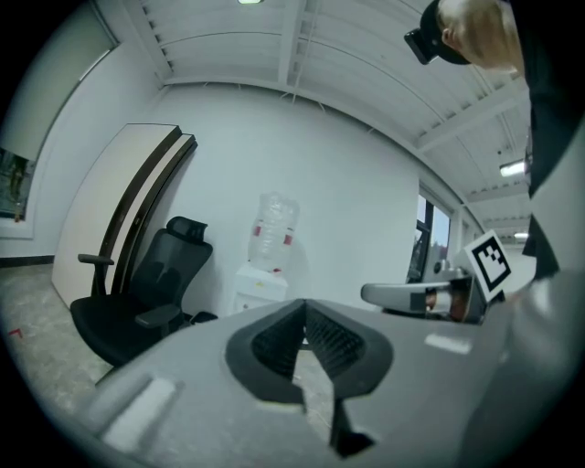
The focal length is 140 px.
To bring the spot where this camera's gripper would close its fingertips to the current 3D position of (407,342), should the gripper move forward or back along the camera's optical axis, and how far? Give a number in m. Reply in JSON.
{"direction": "back", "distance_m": 0.064}

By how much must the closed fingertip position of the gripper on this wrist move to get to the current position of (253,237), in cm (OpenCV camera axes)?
(-25.8, -2.8, 67.3)

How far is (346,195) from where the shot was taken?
1318mm

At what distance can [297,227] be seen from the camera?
1210 millimetres

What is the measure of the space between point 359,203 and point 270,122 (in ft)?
4.156

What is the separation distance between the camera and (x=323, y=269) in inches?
48.51

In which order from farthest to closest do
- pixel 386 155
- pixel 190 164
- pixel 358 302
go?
pixel 386 155 → pixel 358 302 → pixel 190 164

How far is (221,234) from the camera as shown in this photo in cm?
108.8

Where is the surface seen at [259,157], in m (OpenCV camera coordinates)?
(-0.349, -0.704, 1.176)

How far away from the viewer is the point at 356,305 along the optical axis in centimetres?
128.1

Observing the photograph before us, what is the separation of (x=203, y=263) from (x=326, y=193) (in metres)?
1.174

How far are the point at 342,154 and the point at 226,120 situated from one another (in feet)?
4.273

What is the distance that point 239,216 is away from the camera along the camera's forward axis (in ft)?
3.682

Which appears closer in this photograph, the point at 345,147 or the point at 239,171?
the point at 239,171

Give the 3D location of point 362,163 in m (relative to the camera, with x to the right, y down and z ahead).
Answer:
(0.746, -0.790, 1.381)

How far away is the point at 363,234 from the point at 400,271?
759 millimetres

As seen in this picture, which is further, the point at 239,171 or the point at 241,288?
the point at 239,171

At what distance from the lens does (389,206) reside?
142.8cm

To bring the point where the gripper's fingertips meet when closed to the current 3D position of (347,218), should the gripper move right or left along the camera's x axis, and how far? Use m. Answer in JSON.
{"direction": "right", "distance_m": 0.496}

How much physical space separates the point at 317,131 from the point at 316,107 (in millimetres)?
409

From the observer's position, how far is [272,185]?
3.900ft

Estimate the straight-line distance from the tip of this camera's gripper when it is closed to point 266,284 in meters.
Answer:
0.641

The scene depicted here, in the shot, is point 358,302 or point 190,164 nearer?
point 190,164

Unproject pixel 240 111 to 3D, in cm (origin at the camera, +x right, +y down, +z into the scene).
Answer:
(-60.5, -131.8, 115.6)

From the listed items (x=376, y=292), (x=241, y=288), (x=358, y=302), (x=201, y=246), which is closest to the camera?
(x=376, y=292)

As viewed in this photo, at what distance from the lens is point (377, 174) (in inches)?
55.77

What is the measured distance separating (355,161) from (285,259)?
1.306 metres
